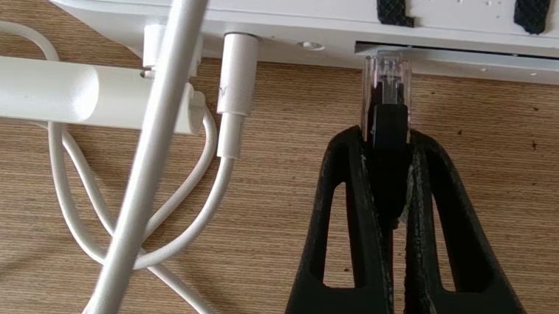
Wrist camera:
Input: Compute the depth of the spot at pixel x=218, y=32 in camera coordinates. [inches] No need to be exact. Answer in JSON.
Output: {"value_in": 5}
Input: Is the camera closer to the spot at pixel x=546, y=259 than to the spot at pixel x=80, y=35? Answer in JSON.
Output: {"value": true}
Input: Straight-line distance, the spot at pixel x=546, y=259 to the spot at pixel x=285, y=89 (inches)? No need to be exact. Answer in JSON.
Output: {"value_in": 4}
